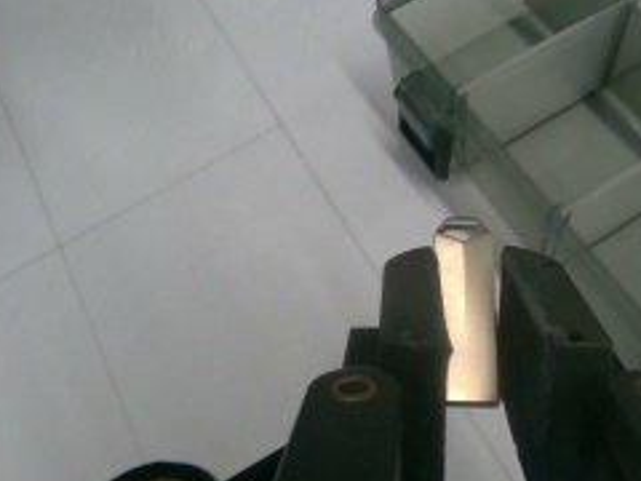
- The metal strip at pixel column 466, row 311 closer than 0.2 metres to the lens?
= Yep
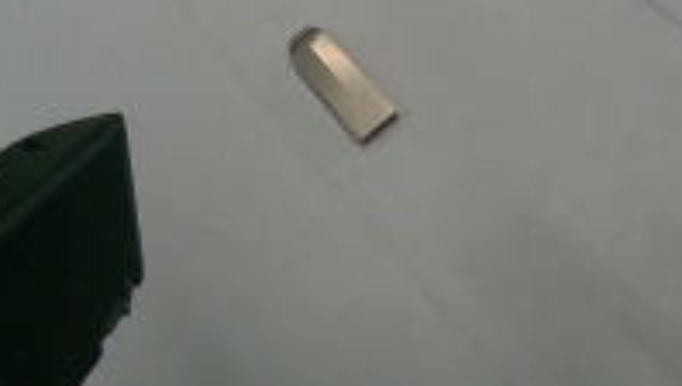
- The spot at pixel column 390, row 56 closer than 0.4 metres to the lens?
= Yep
